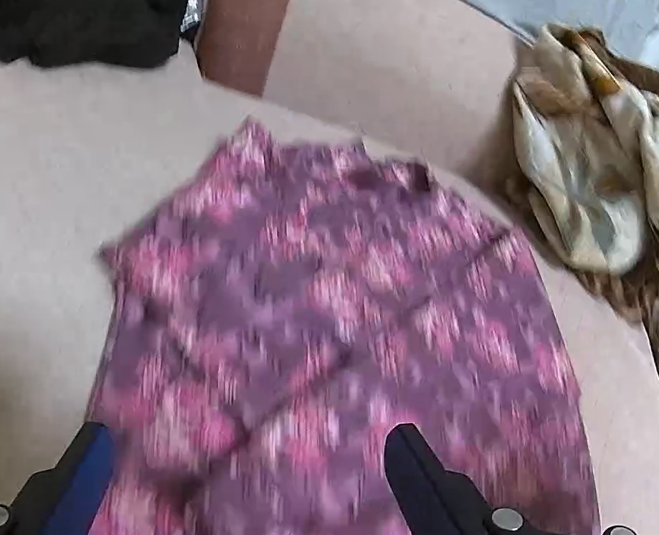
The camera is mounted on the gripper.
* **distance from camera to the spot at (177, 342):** 0.268 m.
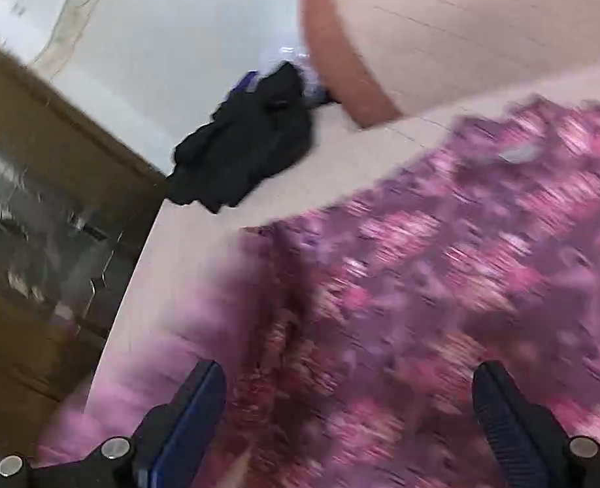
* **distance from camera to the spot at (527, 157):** 0.262 m.
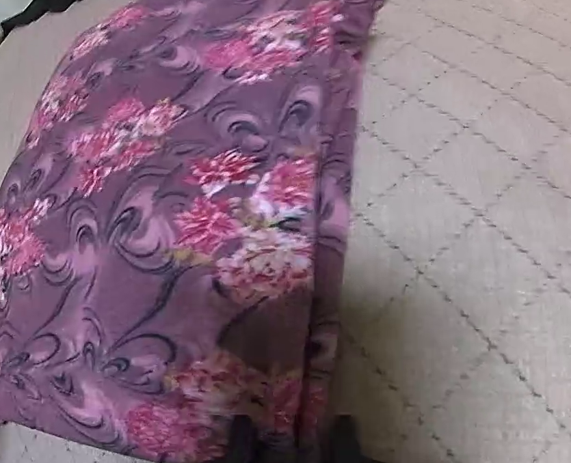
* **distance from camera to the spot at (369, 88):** 0.199 m.
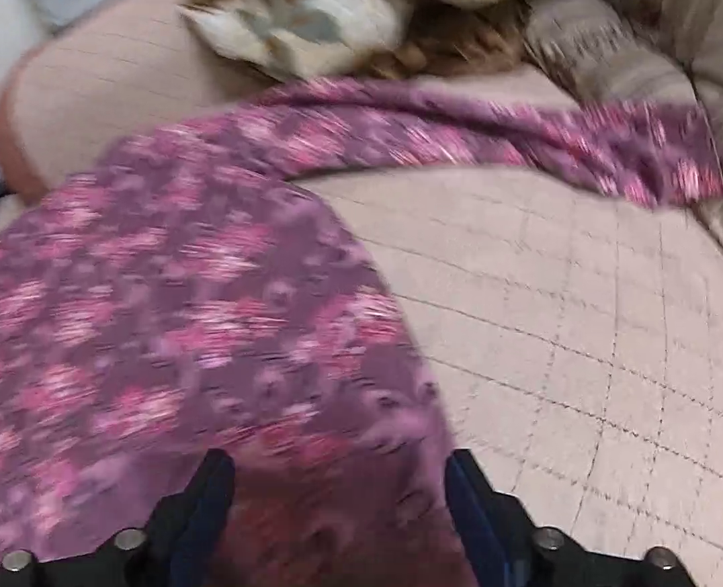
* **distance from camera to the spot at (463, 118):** 0.342 m.
